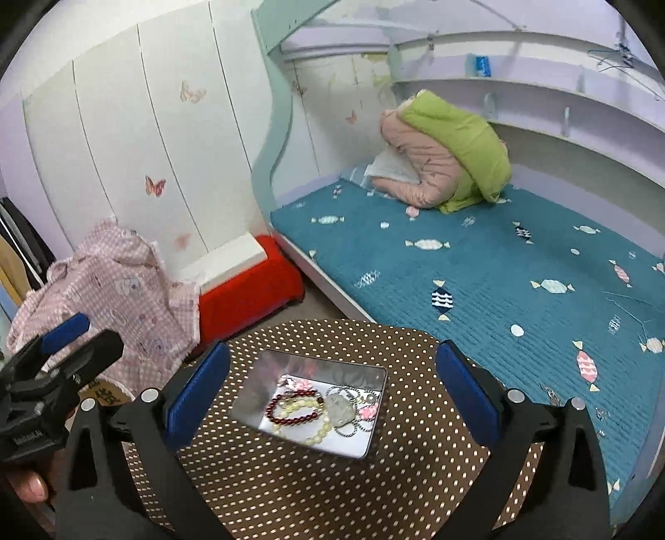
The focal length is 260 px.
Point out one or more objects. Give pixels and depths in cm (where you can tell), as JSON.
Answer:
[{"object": "pale bead strand", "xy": [309, 434]}, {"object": "clear stone pendant", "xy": [340, 411]}, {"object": "dark red bead bracelet", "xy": [290, 413]}, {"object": "jewelry", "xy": [320, 408], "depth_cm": 26.8}, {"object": "dotted tabletop", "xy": [290, 477], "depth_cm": 21.0}]

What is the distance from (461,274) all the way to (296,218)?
86.0 centimetres

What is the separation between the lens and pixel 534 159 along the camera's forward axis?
94.5 cm

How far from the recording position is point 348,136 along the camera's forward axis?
147.2 cm

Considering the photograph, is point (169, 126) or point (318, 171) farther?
point (318, 171)

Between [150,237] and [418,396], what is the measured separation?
1.427 meters

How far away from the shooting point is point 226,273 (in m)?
1.160

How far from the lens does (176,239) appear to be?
1225mm

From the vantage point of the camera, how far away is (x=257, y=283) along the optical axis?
1220mm

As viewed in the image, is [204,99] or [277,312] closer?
[204,99]

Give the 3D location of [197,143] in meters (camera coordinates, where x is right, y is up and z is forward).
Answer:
(-0.684, 0.649, 1.065)

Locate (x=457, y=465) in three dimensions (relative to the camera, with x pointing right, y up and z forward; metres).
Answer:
(0.129, -0.199, 0.181)

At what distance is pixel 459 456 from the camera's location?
18.9 centimetres

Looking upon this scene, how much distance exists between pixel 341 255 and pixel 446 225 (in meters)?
0.467

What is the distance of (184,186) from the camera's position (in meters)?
1.130

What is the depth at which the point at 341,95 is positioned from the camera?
1.310 m

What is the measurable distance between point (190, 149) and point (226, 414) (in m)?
1.261

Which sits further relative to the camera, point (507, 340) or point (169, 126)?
point (169, 126)
